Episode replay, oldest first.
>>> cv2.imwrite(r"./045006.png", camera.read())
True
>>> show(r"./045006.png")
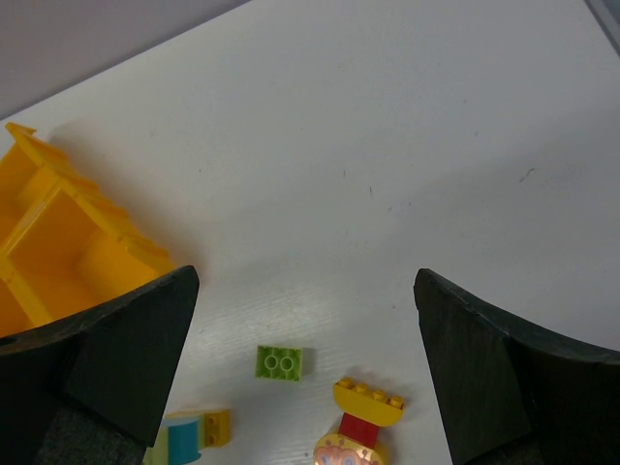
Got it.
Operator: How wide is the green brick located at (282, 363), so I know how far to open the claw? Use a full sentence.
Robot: A grasp on the green brick located at (282, 363) requires a jaw opening of about 1.2 inches.
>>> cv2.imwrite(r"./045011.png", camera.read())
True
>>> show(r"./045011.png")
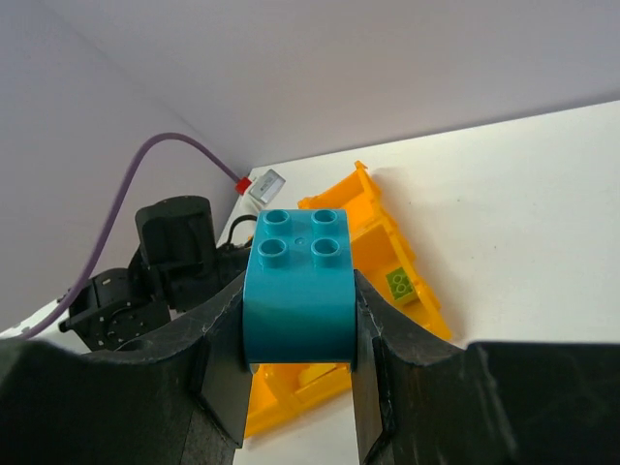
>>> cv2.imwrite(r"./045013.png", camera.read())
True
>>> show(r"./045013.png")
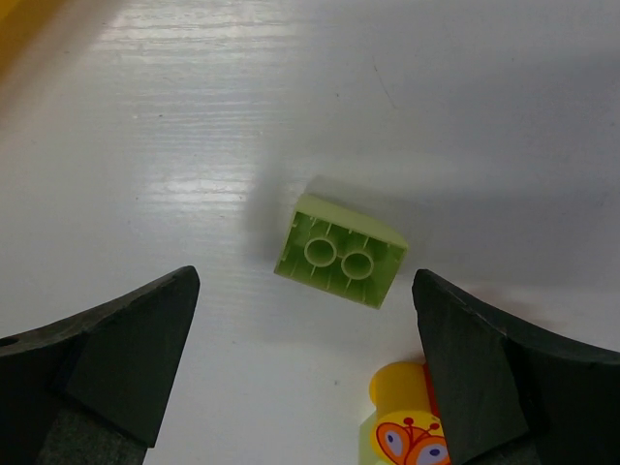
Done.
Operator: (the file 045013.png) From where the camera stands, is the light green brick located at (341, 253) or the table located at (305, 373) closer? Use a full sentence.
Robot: Of the light green brick located at (341, 253) and the table located at (305, 373), nearest the camera position is the light green brick.
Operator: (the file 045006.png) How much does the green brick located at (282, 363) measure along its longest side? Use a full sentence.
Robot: The length of the green brick located at (282, 363) is about 1.9 inches.
